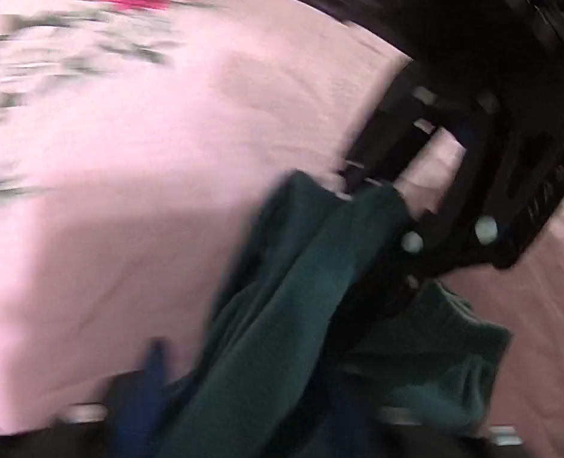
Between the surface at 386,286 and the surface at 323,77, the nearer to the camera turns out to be the surface at 386,286.
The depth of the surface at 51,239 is 171 millimetres.
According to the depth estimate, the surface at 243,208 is 204 millimetres from the camera.
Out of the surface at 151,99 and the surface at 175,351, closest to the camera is the surface at 175,351.
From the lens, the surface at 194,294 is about 174 millimetres away.
